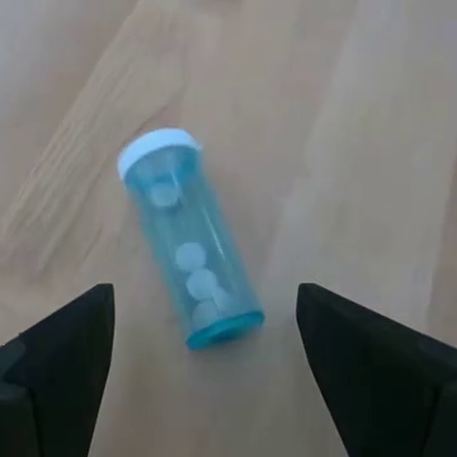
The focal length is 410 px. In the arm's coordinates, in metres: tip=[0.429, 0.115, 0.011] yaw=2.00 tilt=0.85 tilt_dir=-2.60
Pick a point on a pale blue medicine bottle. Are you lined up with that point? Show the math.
Pale blue medicine bottle: at (191, 268)
Where the gripper would land if lowered vertically: (209, 304)
Error right in the picture ≈ -0.004 m
Error up in the picture ≈ 0.010 m
Picture right, in the arm's axes = (cos(yaw), sin(yaw)) = (cos(2.00), sin(2.00)) = (-0.416, 0.909)
Picture up, in the arm's axes = (-sin(yaw), cos(yaw)) = (-0.909, -0.416)
Move = error right × picture right + error up × picture up = -0.004 × (-0.416, 0.909) + 0.010 × (-0.909, -0.416) = (-0.007, -0.008) m
Target = tip + move = (0.429, 0.115) + (-0.007, -0.008) = (0.422, 0.107) m
Distance to move = √((-0.007)² + (-0.008)²) = 0.011 m
Lined up (within 0.02 m)? 0.011 < 0.02, so yes
